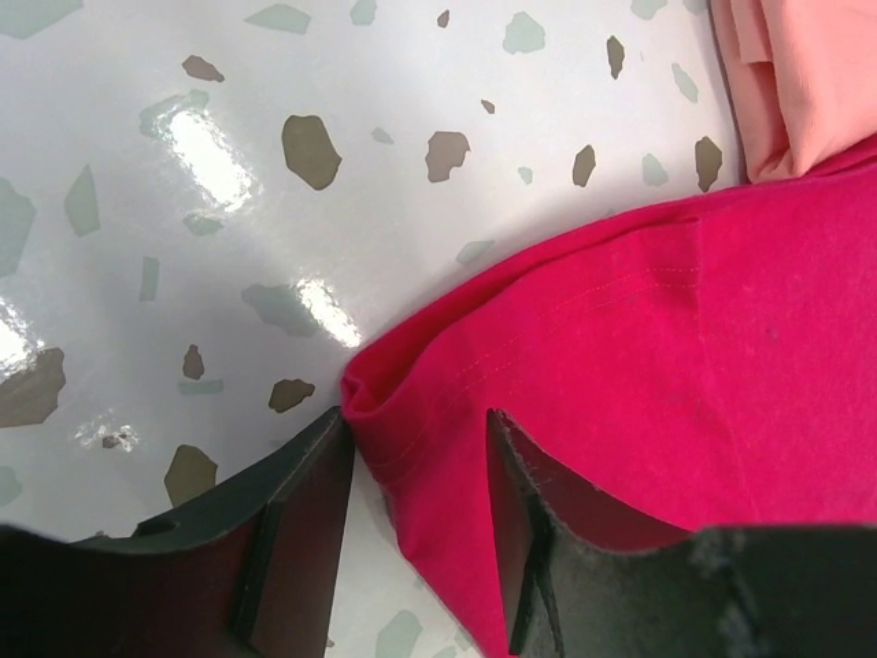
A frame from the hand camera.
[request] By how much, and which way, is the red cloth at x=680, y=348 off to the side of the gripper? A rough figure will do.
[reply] 9 centimetres right
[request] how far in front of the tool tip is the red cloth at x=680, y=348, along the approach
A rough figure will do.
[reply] 4 centimetres
